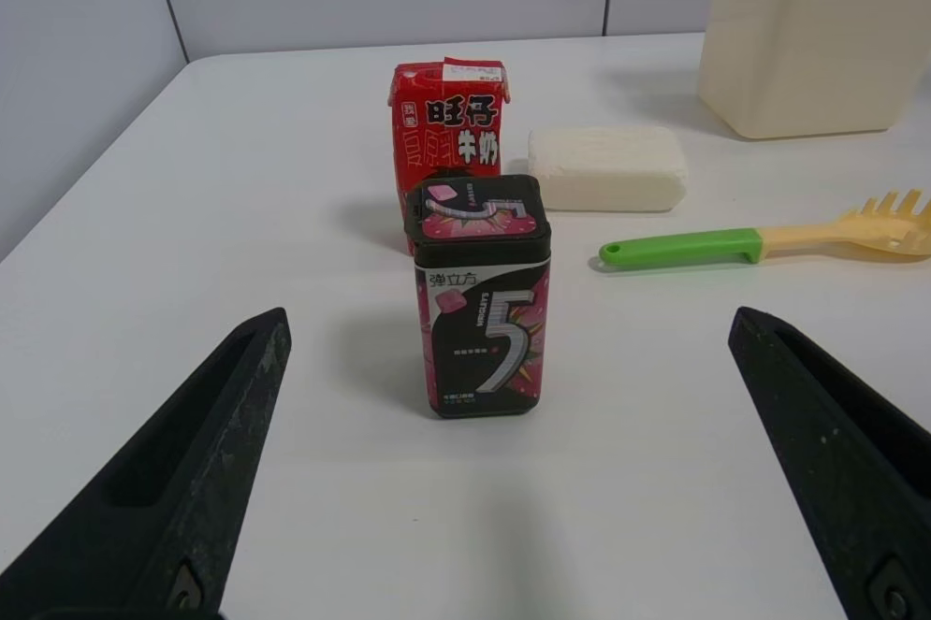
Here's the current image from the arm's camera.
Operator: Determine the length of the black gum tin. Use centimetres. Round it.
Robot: 8 cm.
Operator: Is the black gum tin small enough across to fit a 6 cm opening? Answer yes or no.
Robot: Yes.
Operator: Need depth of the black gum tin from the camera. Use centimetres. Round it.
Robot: 18 cm.
